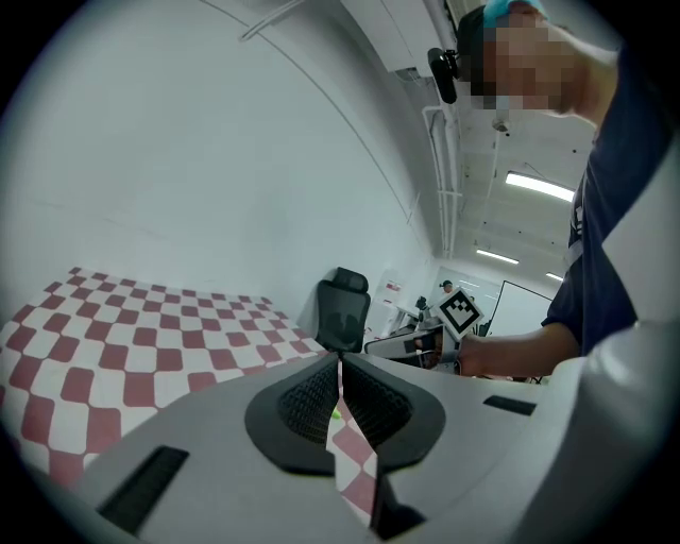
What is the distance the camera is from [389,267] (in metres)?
2.145

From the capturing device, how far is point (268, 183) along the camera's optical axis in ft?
2.365

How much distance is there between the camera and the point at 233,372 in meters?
0.311

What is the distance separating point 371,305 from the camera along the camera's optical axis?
2.022 metres

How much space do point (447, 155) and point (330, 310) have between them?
2.130 m

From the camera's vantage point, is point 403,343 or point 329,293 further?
point 329,293

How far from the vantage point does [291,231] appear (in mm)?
918

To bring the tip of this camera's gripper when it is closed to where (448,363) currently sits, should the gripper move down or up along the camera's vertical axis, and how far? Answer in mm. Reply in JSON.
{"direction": "down", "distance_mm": 81}

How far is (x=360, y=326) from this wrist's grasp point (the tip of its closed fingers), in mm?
1276

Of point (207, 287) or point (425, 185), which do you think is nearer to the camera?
point (207, 287)

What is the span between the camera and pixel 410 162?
1.755 m

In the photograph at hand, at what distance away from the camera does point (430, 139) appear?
1289 mm

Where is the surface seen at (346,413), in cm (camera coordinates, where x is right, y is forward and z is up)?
(1.7, 31.6, -34.6)

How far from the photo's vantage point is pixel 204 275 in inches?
24.11

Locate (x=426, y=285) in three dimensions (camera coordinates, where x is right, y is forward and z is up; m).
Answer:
(2.714, 4.665, -0.411)

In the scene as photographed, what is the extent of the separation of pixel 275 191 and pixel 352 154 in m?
0.703

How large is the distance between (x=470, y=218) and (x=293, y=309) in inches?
186.01

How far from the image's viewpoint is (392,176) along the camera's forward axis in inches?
61.26

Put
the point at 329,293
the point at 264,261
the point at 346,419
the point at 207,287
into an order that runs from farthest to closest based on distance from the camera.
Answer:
the point at 329,293 > the point at 264,261 > the point at 207,287 > the point at 346,419

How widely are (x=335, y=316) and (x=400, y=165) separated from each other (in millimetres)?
1787

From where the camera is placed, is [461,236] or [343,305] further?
[461,236]

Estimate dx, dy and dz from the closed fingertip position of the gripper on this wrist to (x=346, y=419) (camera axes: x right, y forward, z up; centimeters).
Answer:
(0.8, 18.8, -29.2)

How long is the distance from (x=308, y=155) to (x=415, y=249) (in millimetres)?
2596

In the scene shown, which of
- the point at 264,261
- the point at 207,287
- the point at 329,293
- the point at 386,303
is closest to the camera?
the point at 207,287

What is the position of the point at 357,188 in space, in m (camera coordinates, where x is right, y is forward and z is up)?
(0.143, 1.218, 0.684)

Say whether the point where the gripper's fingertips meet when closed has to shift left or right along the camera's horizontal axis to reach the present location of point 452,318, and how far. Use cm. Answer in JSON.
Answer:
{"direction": "right", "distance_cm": 15.7}

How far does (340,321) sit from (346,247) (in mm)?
613
